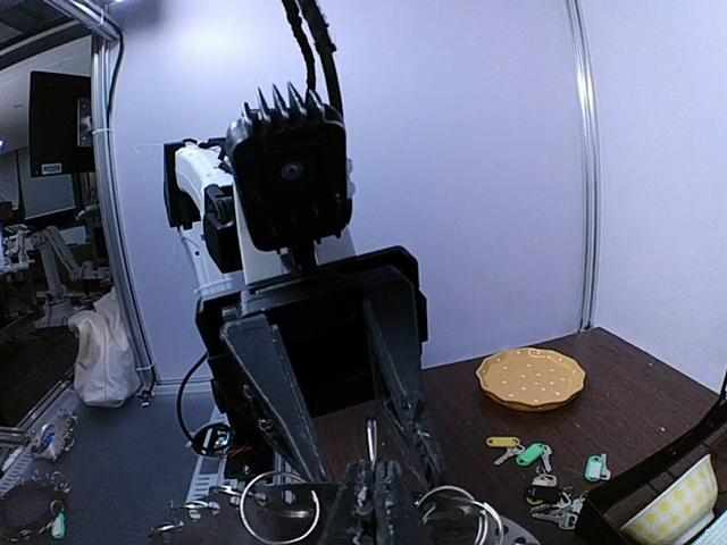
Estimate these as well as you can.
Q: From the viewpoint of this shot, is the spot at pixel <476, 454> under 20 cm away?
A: no
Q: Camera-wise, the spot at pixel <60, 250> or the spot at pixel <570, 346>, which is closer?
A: spot at pixel <570, 346>
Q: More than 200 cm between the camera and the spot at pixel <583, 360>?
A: no
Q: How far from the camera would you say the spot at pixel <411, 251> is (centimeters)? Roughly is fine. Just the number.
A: 75
